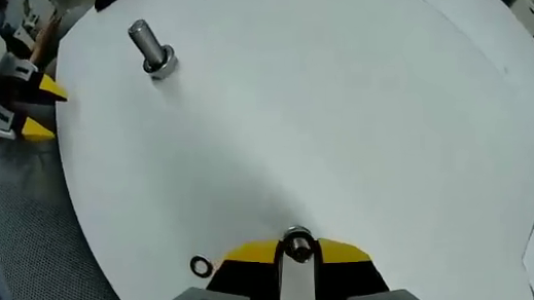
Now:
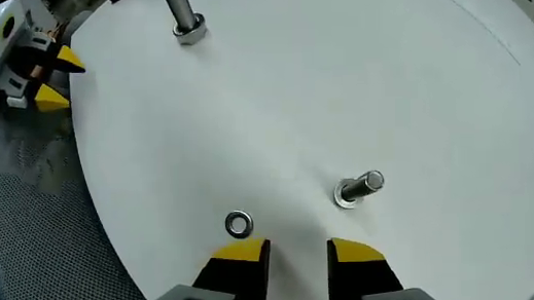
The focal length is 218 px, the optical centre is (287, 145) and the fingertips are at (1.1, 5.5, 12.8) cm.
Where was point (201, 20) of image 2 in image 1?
[170, 53]
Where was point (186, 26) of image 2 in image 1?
[156, 60]
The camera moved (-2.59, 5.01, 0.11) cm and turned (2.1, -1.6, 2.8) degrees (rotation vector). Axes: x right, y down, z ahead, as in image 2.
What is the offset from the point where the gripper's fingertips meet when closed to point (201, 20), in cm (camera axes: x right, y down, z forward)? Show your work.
Same point in image 1: (170, 53)
Lens distortion: too large to triangulate
Depth ≈ 18.3 cm
Right of the camera ≈ -8.9 cm
Down from the camera ≈ -12.9 cm
Offset = (right, down, depth) − fingertips = (-8.9, -12.9, 18.3) − (1.1, 5.5, 12.8) = (-10.0, -18.4, 5.5) cm
Between the fingers? no
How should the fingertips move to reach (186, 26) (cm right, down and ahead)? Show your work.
Same point in image 1: (156, 60)
Lens distortion: too large to triangulate
Depth ≈ 17.7 cm
Right of the camera ≈ -10.2 cm
Down from the camera ≈ -12.0 cm
Offset = (right, down, depth) − fingertips = (-10.2, -12.0, 17.7) − (1.1, 5.5, 12.8) = (-11.3, -17.5, 4.9) cm
Between the fingers? no
